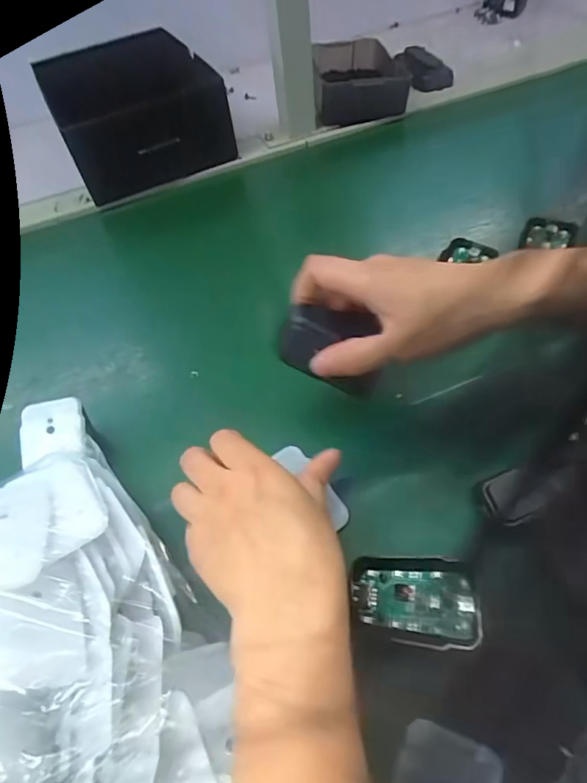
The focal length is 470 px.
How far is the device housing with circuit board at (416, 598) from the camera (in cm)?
25.9
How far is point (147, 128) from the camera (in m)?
0.53
